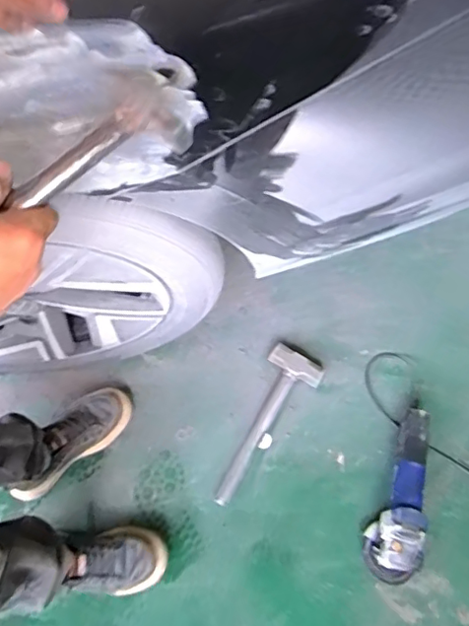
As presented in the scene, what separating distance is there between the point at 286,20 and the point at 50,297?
1.903 feet

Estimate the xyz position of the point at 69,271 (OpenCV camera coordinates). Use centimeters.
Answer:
(-22.4, -5.6, 78.4)

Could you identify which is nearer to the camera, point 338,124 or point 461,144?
point 338,124

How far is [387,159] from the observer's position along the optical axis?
0.67 m

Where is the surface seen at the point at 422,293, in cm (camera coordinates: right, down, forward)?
(39.0, -4.1, 119.3)

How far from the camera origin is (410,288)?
119.4 centimetres

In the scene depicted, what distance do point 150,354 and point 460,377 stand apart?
61.8 cm

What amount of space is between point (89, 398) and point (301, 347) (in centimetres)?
43.4

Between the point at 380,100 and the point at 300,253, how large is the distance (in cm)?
31.7

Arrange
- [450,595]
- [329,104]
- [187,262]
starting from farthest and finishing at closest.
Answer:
1. [450,595]
2. [187,262]
3. [329,104]

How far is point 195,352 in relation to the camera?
3.961 feet

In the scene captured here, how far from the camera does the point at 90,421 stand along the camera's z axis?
109.2cm

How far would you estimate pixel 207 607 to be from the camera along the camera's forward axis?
40.29 inches

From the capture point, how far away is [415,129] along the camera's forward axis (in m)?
0.63

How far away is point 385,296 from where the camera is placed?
1.19 metres

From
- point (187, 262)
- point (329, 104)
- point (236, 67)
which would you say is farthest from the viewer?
point (187, 262)

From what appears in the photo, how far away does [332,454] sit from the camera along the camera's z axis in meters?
1.10

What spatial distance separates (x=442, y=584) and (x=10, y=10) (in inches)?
40.64

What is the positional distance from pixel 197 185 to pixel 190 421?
65.6cm

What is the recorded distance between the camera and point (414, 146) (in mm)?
665

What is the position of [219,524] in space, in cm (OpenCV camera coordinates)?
(-2.8, 38.7, 106.6)

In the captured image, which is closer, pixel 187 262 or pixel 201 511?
pixel 187 262

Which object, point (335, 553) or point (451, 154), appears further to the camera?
point (335, 553)
